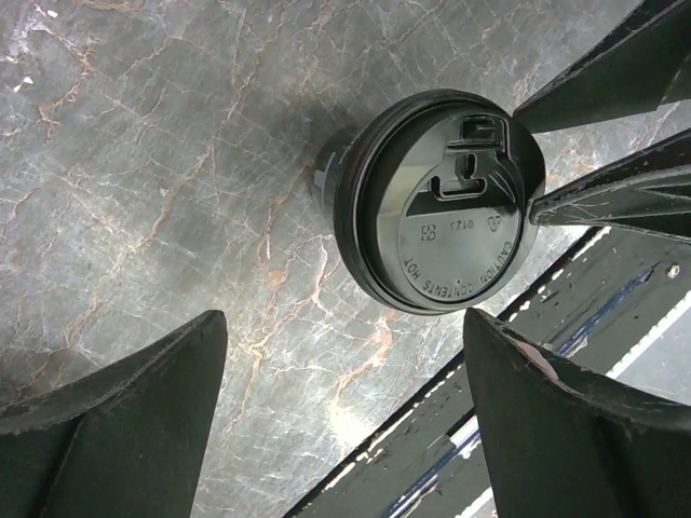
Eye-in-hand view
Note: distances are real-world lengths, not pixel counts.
point-to-point distance point [190, 183]–point [267, 351] - 0.109 m.
point [365, 171] z distance from camera - 0.163 m.
point [418, 77] camera range - 0.267 m.
point [650, 205] to point [273, 159] dist - 0.177 m.
3D dist point [349, 127] to point [365, 171] - 0.109 m.
viewer distance to point [267, 351] - 0.285 m.
distance camera to point [190, 183] - 0.245 m.
depth to point [650, 205] - 0.160 m.
